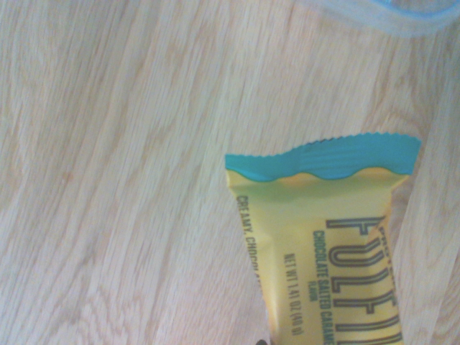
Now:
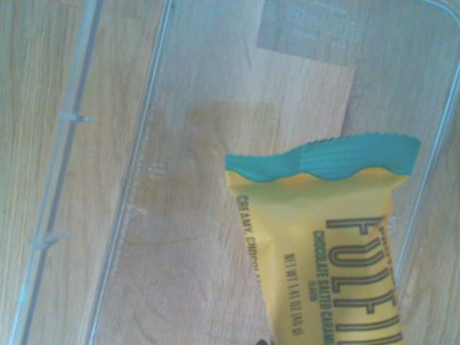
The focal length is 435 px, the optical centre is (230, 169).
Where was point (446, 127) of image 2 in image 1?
out of view
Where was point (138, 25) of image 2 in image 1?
out of view
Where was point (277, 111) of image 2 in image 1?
out of view
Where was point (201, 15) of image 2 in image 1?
out of view
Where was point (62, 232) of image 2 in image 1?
out of view
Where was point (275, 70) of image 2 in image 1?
out of view
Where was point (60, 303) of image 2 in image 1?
out of view
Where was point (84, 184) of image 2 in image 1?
out of view
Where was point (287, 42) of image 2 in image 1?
out of view
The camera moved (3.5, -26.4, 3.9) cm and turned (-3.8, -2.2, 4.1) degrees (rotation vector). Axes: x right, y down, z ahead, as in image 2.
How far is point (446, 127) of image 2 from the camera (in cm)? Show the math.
Same point in image 1: out of view, so can't triangulate
Depth ≈ 22.9 cm
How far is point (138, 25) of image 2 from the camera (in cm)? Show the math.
Same point in image 1: out of view, so can't triangulate
Depth ≈ 20.5 cm
